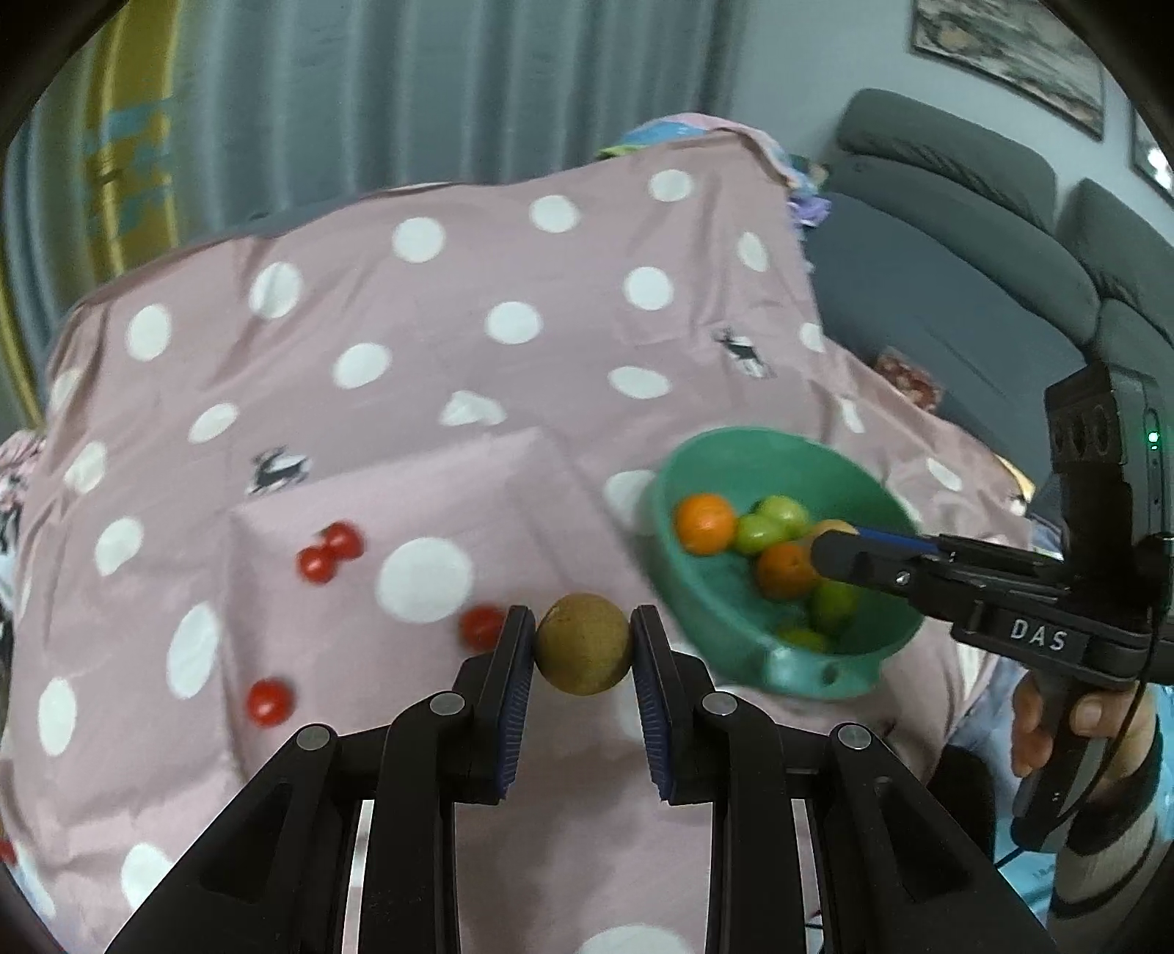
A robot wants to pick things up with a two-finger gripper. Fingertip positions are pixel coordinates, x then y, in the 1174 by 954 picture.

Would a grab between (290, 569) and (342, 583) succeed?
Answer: Yes

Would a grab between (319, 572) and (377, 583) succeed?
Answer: No

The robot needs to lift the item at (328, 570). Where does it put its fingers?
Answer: [[292, 591], [368, 524]]

